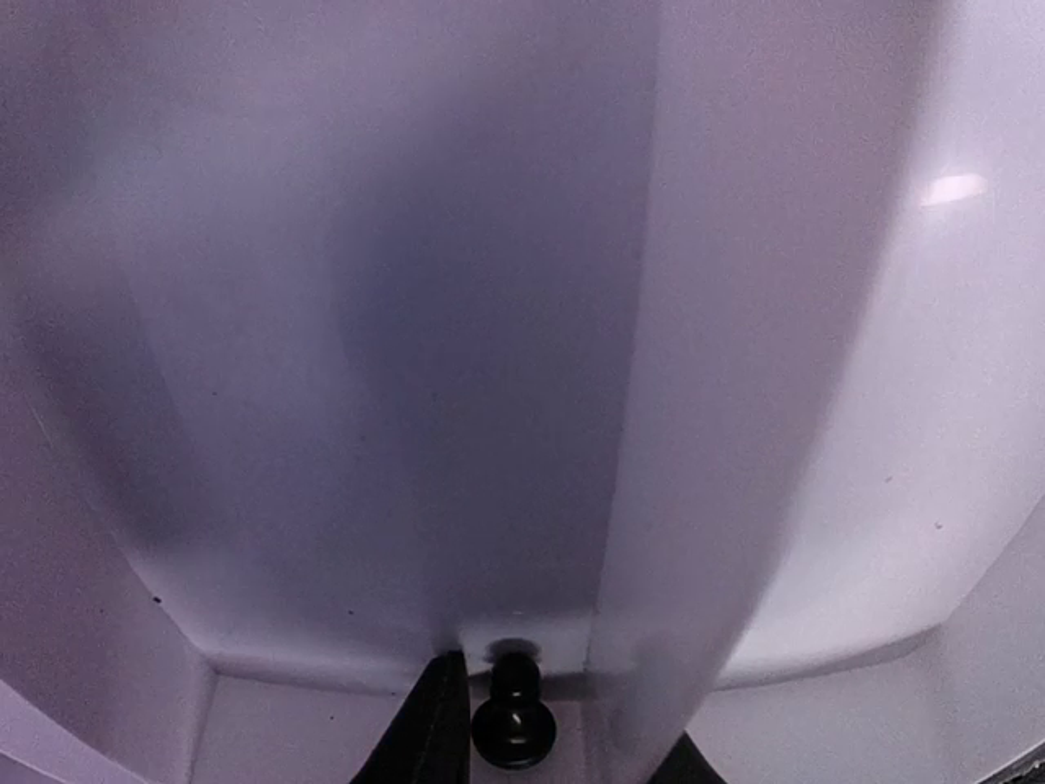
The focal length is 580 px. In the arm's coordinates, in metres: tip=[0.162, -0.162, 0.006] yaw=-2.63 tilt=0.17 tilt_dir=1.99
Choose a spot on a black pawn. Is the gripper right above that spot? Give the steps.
Black pawn: pixel (515, 719)
Going straight down, the gripper lands at: (531, 678)
Offset right in the picture ≈ -0.003 m
Offset up in the picture ≈ 0.001 m
Picture right, in the arm's axes = (cos(yaw), sin(yaw)) = (cos(-2.63), sin(-2.63)) = (-0.872, -0.490)
Picture up, in the arm's axes = (-sin(yaw), cos(yaw)) = (0.490, -0.872)
Move = offset right × picture right + offset up × picture up = -0.003 × (-0.872, -0.490) + 0.001 × (0.490, -0.872) = (0.003, 0.001) m
Goal = tip + move = (0.162, -0.162) + (0.003, 0.001) = (0.165, -0.161) m
Length of the move = √(0.003² + 0.001²) = 0.003 m
Lined up (within 0.02 m)? 0.003 < 0.02, so yes
